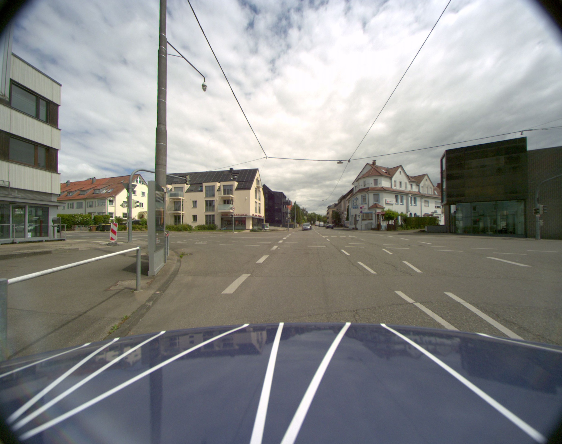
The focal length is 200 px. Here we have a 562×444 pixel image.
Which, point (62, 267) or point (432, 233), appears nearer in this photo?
point (62, 267)

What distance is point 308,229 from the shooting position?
40063 millimetres

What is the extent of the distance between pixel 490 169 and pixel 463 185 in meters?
2.54

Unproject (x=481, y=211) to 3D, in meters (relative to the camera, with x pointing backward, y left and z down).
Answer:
(-44.14, -44.54, -2.78)

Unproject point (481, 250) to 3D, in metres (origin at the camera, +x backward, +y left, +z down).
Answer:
(-10.46, -10.56, 1.39)

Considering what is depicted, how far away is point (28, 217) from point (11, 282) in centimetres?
1076

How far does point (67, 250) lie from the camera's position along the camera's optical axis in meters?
9.23

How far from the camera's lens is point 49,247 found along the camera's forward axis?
1022 cm

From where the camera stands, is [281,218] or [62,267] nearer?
[62,267]

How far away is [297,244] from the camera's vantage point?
13.5 m

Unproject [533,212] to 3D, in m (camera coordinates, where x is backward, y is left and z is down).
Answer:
(-18.34, -23.40, -1.12)

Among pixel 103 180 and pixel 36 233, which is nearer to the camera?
pixel 36 233

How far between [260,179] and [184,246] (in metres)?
32.3

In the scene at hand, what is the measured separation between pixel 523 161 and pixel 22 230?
40432 mm

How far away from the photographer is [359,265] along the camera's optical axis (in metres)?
7.08

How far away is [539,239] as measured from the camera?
19307 millimetres

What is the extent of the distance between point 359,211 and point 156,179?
1473 inches

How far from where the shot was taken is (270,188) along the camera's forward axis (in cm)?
5380

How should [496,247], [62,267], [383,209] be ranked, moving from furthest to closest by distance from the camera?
1. [383,209]
2. [496,247]
3. [62,267]

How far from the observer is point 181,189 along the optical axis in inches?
1519

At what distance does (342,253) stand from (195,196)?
35.2 m

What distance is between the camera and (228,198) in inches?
1451

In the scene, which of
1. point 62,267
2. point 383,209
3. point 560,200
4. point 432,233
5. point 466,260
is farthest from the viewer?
point 383,209
